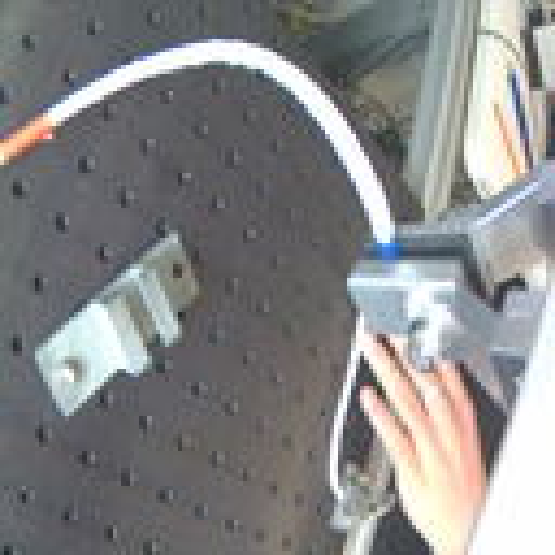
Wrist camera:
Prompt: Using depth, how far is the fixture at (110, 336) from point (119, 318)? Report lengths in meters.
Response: About 0.015 meters.

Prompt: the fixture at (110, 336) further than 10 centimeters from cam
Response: Yes

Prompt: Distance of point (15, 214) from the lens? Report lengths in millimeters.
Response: About 189 millimeters from the camera.

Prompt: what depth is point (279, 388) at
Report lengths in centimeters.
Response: Point (279, 388) sits about 28.7 centimeters away.

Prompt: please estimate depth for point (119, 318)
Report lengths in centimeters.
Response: The camera is 19.4 centimeters from point (119, 318).

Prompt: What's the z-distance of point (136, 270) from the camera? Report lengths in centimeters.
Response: Looks like 22.3 centimeters.

